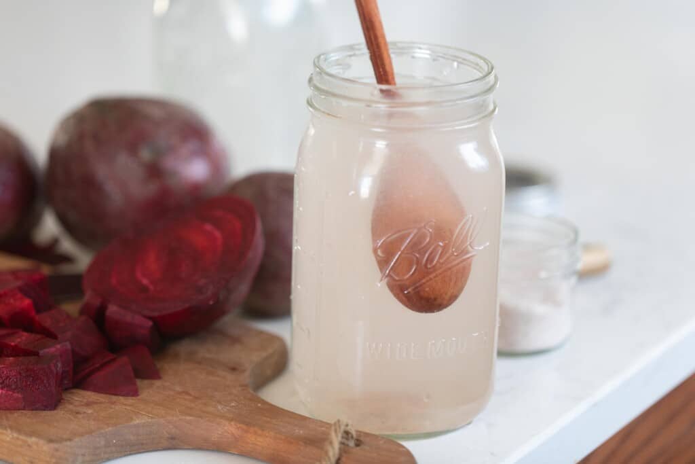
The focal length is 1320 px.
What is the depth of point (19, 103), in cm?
95.7
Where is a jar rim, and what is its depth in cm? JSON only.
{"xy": [410, 48], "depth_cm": 60.1}
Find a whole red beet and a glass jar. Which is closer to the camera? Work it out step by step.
Whole red beet: at (129, 166), depth ≈ 74.9 cm
Glass jar: at (398, 240), depth ≈ 55.8 cm
Depths: 55.8 < 74.9
Closer: glass jar
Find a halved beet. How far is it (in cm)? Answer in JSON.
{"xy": [182, 266], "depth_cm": 66.0}
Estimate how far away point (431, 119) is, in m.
0.56
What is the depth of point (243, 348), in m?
0.65
